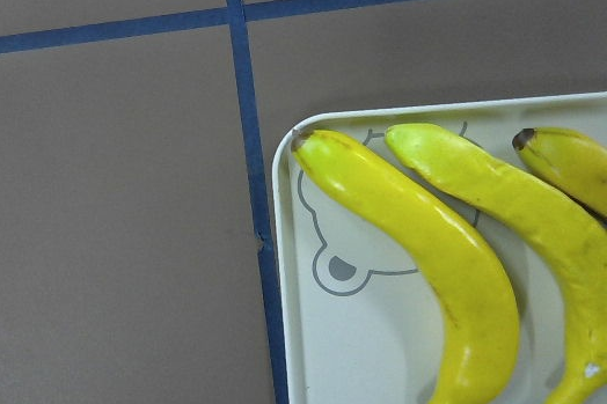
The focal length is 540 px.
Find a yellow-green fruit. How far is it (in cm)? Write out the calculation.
Position in the image: (567, 158)
Edge pixels: (555, 185), (585, 136)
Apparent span = √((585 - 555)² + (185 - 136)²) = 57 px
True span ≈ 3.0 cm
Distance from the camera = focal length · true span / apparent span = 540 · 3.0 / 57 = 28.4 cm
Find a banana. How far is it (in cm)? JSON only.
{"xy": [461, 267], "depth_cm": 28.6}
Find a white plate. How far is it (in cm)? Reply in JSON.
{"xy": [360, 313], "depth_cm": 32.4}
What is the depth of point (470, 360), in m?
0.296
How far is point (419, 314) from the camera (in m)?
0.324
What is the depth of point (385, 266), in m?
0.322
